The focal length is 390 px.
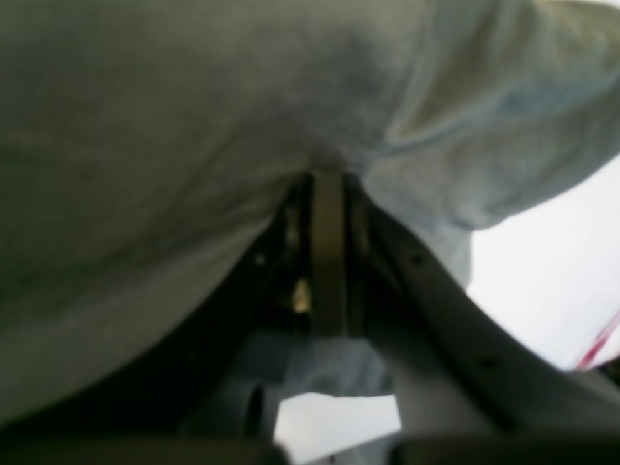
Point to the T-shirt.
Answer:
[89,149]

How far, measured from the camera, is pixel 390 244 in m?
0.086

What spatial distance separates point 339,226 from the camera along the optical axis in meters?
0.095

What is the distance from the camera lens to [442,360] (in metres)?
0.060

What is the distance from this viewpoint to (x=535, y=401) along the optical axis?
0.167 feet

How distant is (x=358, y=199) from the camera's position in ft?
0.328

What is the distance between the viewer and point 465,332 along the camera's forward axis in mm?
62

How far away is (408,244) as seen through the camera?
0.282 ft

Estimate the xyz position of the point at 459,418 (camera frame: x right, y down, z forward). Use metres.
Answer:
(0.023, 0.028, 0.058)

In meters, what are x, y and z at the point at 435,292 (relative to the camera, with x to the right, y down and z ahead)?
(0.023, 0.011, 0.071)

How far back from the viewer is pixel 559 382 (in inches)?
2.12
